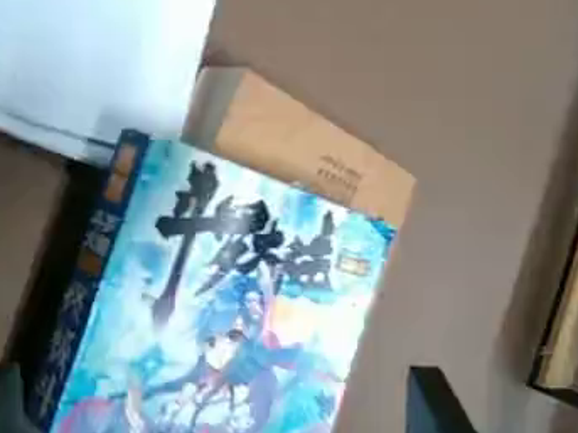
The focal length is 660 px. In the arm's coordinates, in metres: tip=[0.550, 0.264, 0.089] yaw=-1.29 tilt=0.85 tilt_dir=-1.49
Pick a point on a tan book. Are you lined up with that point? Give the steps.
Tan book: pixel (243, 120)
Going straight down, the gripper lands at: (84, 300)
Gap right in the image ≈ 0.083 m
Gap up in the image ≈ 0.039 m
Image right, in the arm's axes = (cos(yaw), sin(yaw)) = (cos(-1.29), sin(-1.29)) = (0.277, -0.961)
Image up, in the arm's axes = (-sin(yaw), cos(yaw)) = (0.961, 0.277)
Move = gap right × image right + gap up × image up = 0.083 × (0.277, -0.961) + 0.039 × (0.961, 0.277) = (0.060, -0.069) m
Goal = tip + move = (0.550, 0.264) + (0.060, -0.069) = (0.610, 0.195) m
Length of the move = √(0.060² + (-0.069)²) = 0.091 m
Lined up (within 0.02 m)? 0.091 ≥ 0.02, so no
